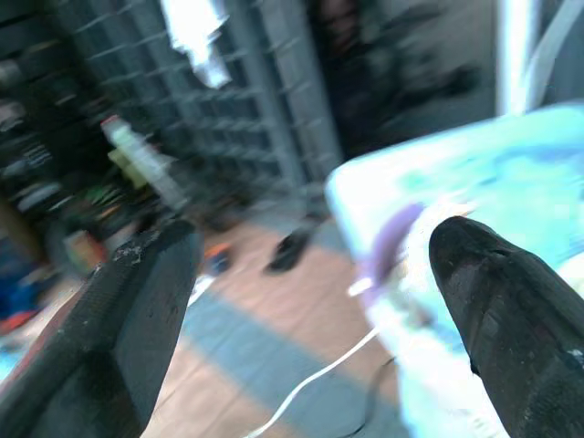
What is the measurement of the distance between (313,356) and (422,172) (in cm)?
67.7

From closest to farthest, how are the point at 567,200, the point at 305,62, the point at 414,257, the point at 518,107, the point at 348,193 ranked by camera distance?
the point at 567,200, the point at 414,257, the point at 348,193, the point at 518,107, the point at 305,62

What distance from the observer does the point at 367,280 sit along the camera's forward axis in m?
0.43

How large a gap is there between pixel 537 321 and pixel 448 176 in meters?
0.47

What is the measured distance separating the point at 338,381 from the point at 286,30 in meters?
1.01

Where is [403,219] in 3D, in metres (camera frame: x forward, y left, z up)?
(0.504, -0.149, -0.002)

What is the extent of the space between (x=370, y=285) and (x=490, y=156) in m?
0.25

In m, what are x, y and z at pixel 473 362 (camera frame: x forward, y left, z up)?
(0.084, -0.041, -0.033)

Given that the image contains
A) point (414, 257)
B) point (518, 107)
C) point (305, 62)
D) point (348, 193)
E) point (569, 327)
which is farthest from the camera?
point (305, 62)

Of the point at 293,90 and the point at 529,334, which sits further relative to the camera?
the point at 293,90

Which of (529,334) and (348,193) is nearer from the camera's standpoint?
(529,334)

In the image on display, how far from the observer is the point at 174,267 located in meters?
0.08

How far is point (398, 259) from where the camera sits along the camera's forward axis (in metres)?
0.47

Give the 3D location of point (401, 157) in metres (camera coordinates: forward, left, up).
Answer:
(0.520, -0.151, 0.085)

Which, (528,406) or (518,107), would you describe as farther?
(518,107)

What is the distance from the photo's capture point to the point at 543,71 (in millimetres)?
819

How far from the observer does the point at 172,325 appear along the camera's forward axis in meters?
0.08

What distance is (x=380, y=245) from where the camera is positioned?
479 millimetres

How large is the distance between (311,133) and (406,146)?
2.570ft

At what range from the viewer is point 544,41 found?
82.8 cm

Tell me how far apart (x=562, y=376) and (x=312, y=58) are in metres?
1.17

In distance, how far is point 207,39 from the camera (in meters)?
1.28

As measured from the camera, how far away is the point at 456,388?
301mm
